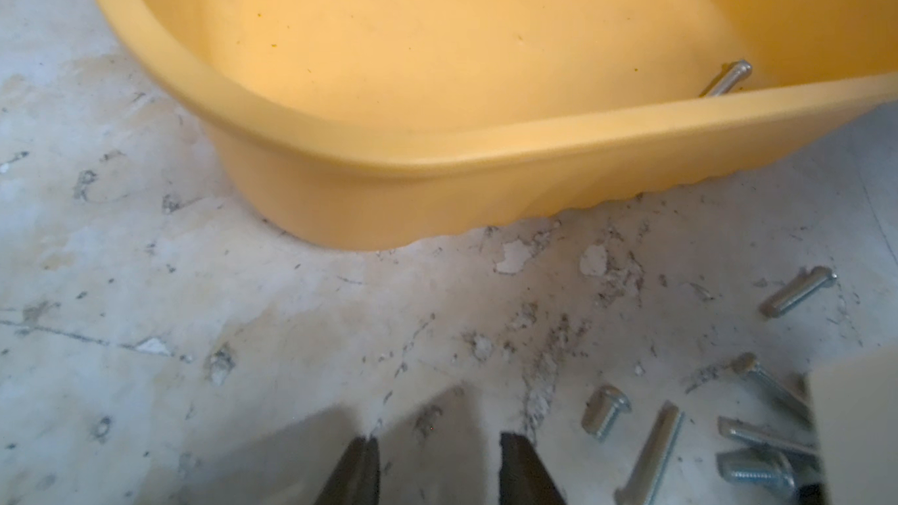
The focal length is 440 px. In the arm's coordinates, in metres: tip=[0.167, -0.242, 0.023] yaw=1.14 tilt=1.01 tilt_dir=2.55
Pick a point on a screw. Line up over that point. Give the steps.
Screw: pixel (635, 496)
Going straight down, the gripper lands at: (432, 457)
Error right in the image ≈ 0.055 m
Error up in the image ≈ -0.009 m
Image right, in the arm's axes = (cos(yaw), sin(yaw)) = (cos(1.14), sin(1.14)) = (0.418, 0.909)
Image up, in the arm's axes = (-sin(yaw), cos(yaw)) = (-0.909, 0.418)
Move = error right × image right + error up × image up = 0.055 × (0.418, 0.909) + (-0.009) × (-0.909, 0.418) = (0.031, 0.046) m
Goal = tip + move = (0.167, -0.242) + (0.031, 0.046) = (0.198, -0.196) m
Length of the move = √(0.031² + 0.046²) = 0.055 m
Lined up before moving (within 0.02 m)? 0.055 ≥ 0.02, so no
